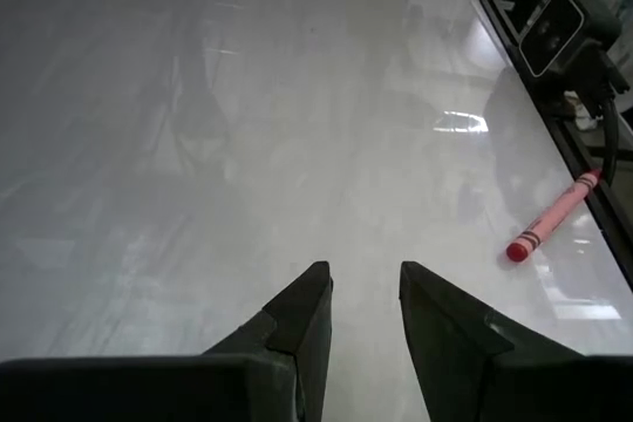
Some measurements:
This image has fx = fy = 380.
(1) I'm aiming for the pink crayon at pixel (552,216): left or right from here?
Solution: right
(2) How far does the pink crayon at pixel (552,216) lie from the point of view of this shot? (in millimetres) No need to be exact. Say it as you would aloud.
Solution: one hundred eighty-four millimetres
